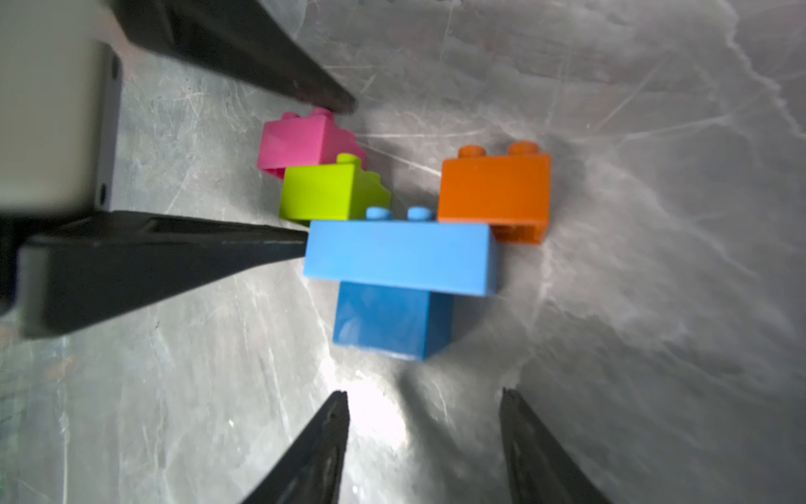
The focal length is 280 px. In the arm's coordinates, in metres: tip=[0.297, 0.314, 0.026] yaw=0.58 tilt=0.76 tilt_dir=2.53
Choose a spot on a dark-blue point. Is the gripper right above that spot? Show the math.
Dark-blue point: at (388, 318)
Where the gripper would land: (429, 396)
Gap right in the image: about -0.003 m
Gap up in the image: about 0.027 m
Image right, in the arm's axes = (cos(yaw), sin(yaw)) = (cos(0.58), sin(0.58)) = (0.836, 0.548)
Image up, in the arm's axes = (-sin(yaw), cos(yaw)) = (-0.548, 0.836)
Move = gap right * image right + gap up * image up = -0.003 * (0.836, 0.548) + 0.027 * (-0.548, 0.836) = (-0.017, 0.021) m
New position = tip + move = (0.297, 0.314) + (-0.017, 0.021) = (0.280, 0.335) m
Distance to move = sqrt((-0.017)^2 + 0.021^2) = 0.027 m
Lined up (within 0.02 m)? 0.027 >= 0.02, so no
